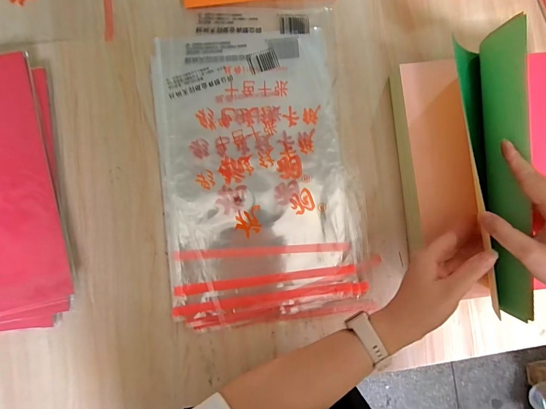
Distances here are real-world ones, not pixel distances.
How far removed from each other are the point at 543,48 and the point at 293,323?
52.5 cm

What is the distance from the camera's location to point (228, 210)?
411 millimetres

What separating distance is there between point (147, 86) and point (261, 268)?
0.926ft

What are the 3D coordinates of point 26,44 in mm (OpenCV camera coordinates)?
(-321, -209, 413)

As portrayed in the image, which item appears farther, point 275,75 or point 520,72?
point 275,75

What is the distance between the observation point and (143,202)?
1.346ft

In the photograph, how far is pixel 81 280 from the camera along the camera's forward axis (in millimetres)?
400

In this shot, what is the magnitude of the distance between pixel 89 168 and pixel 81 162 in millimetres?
13

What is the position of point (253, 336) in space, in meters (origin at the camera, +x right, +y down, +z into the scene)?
(-0.024, 0.167, 0.406)

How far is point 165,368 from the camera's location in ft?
1.315

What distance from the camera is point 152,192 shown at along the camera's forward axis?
41.1cm

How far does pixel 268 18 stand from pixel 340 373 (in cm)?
43.8

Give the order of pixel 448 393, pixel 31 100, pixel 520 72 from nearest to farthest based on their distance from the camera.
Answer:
pixel 520 72, pixel 31 100, pixel 448 393

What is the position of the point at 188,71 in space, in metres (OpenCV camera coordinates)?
(-0.111, -0.177, 0.417)

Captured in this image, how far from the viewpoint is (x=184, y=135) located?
1.354 ft

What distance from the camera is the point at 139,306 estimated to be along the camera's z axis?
0.403 meters

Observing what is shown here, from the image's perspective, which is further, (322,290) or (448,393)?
(448,393)

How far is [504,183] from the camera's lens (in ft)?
1.074

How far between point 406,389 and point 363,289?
106.8 cm

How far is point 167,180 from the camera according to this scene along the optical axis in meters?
0.410

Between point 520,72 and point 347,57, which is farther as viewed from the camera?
point 347,57

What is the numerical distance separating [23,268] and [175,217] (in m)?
0.182

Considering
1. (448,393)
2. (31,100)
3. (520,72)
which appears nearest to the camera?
(520,72)
